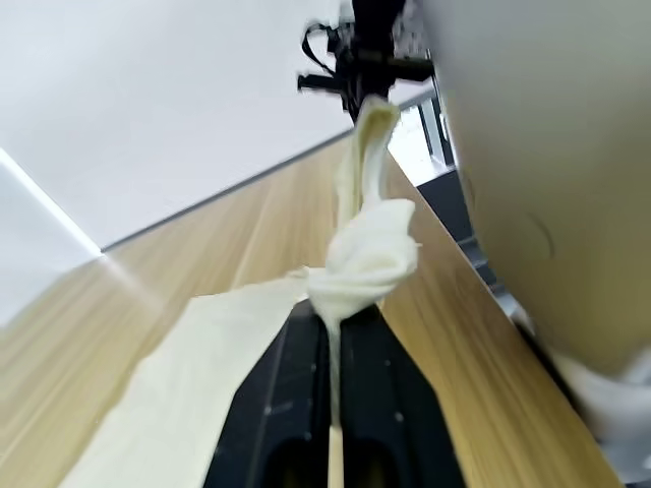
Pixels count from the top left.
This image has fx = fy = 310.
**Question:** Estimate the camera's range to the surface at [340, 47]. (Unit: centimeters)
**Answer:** Roughly 25.7 centimeters.

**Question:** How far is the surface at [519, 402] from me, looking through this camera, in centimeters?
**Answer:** Roughly 17.8 centimeters.

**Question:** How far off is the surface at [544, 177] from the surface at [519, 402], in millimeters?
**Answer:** Roughly 129 millimeters.

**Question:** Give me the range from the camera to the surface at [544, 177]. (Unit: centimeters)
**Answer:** Roughly 12.1 centimeters.

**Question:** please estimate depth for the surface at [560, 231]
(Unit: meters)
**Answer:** Roughly 0.127 meters.

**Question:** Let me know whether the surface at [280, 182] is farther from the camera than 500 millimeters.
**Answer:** Yep.

